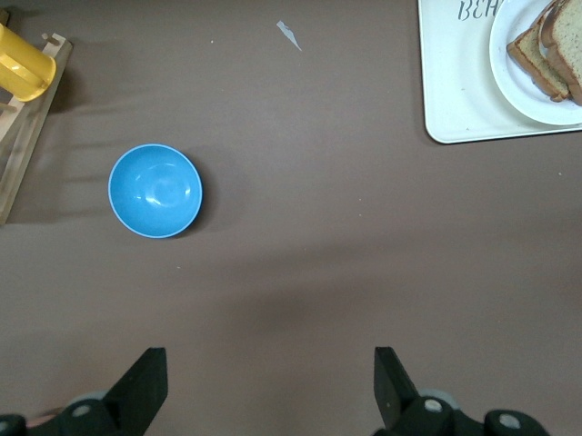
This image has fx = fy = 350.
Pixel (104, 61) is at a depth of 528 millimeters.
The camera sees pixel (404, 108) at a depth of 535 millimeters.
Pixel (308, 385) appears at a camera distance of 585 millimeters.
The camera sees pixel (540, 380) at a depth of 582 millimeters.
Measured from the camera, pixel (503, 301) is 567 millimeters away.
The camera sees pixel (510, 332) at a depth of 573 millimeters.
Relative to the camera, pixel (173, 143) sits at a depth of 541 millimeters.
